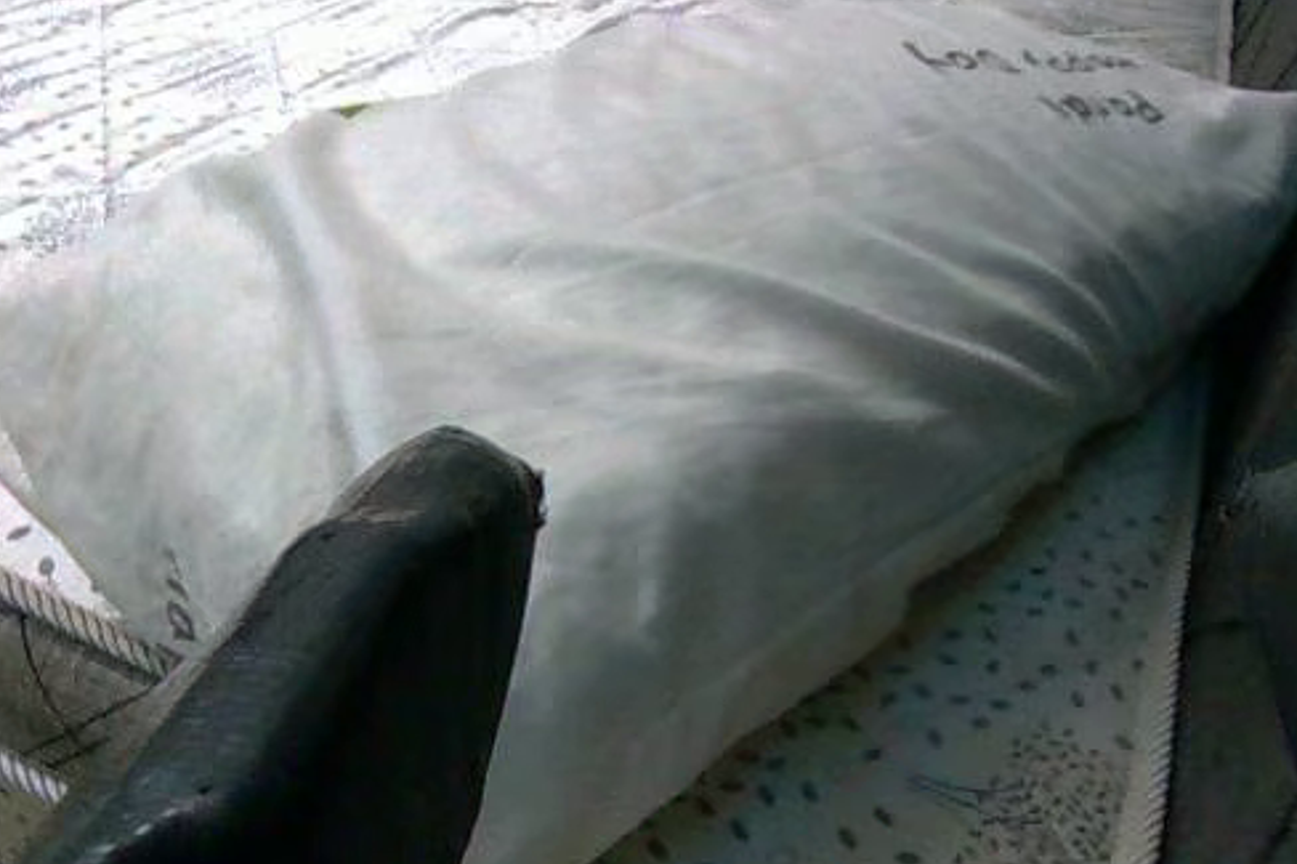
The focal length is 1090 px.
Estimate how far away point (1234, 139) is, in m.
0.540
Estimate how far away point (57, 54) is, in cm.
66.8
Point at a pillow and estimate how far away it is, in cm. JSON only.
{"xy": [798, 285], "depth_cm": 34.4}
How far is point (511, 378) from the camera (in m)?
0.290
